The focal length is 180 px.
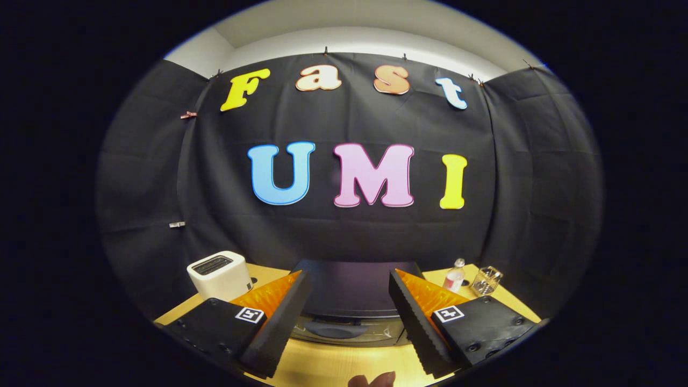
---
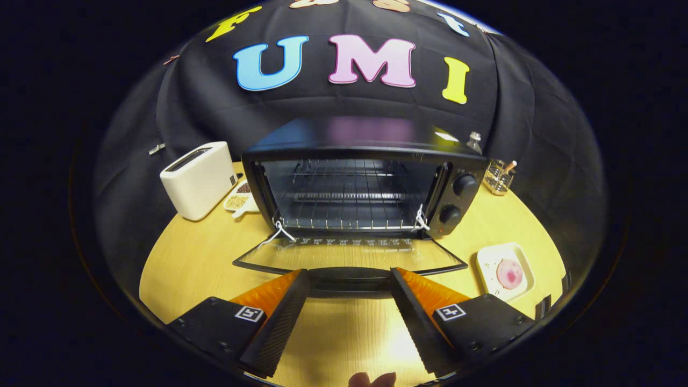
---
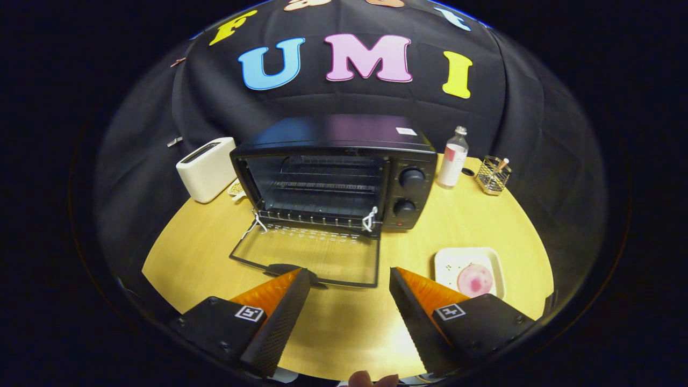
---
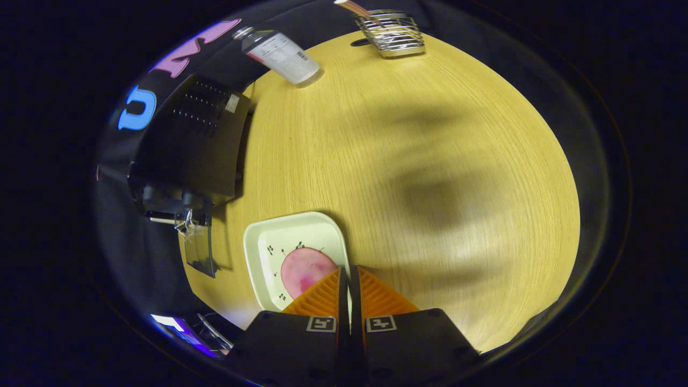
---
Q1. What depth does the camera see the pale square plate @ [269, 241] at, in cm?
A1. 19.3

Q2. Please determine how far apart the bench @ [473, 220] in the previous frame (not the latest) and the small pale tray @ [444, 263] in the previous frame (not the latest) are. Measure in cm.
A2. 16.4

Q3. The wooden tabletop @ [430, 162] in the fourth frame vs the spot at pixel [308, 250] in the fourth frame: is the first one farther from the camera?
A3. No.

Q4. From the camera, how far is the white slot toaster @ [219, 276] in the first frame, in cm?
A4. 36.0

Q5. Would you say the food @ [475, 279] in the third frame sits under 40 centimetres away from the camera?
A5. Yes.

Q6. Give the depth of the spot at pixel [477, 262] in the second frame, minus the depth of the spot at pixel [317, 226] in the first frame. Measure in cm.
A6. -52.4

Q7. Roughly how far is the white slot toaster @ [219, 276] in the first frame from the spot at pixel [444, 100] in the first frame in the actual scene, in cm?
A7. 133.9

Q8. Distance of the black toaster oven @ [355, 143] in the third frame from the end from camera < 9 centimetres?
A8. No.

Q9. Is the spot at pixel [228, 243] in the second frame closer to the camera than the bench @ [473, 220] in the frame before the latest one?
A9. Yes.

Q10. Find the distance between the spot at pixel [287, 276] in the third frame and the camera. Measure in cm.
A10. 12.4

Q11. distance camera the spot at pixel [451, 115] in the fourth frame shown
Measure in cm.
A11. 11.7

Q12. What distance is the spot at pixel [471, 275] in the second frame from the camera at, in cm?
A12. 23.5

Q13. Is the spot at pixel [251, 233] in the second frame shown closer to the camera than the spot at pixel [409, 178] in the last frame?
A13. No.

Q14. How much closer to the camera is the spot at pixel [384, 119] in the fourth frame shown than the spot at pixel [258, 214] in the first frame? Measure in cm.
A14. 61.8

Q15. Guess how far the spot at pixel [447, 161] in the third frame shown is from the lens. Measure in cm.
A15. 41.5

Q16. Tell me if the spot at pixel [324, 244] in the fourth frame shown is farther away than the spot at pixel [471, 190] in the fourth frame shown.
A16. Yes.

